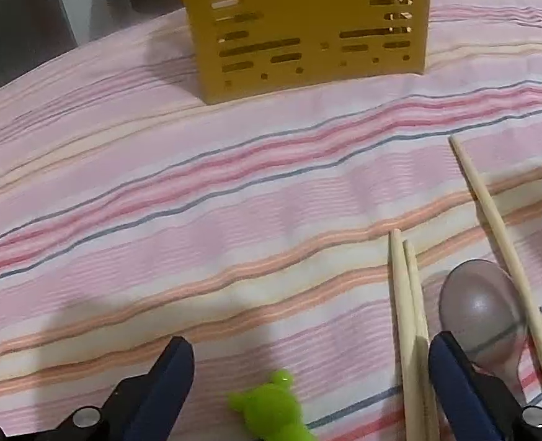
Depth comparison of the spot at pixel [191, 293] and the spot at pixel [92, 420]: the farther is the spot at pixel [191, 293].
Depth comparison of the spot at pixel [20, 100] and the spot at pixel [53, 356]: the farther is the spot at pixel [20, 100].
Depth comparison of the spot at pixel [500, 35] and the spot at pixel [523, 340]: the farther is the spot at pixel [500, 35].
From the look of it, the spot at pixel [286, 66] is 22.8 cm from the camera.
The actual distance between the spot at pixel [92, 420] and the spot at pixel [500, 35] is close to 37.8 cm.
The spot at pixel [53, 356] and the spot at pixel [191, 293] sit about 6.9 cm from each other.
